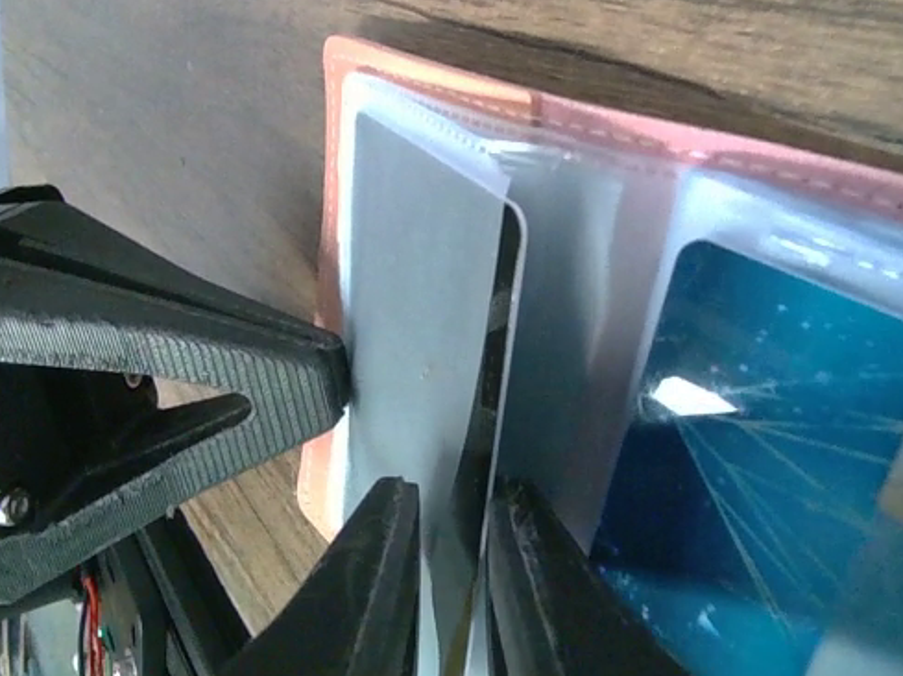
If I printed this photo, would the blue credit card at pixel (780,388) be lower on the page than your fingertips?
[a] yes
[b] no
b
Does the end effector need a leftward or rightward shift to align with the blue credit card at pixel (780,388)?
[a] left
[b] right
b
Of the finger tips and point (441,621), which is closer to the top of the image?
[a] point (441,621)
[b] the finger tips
b
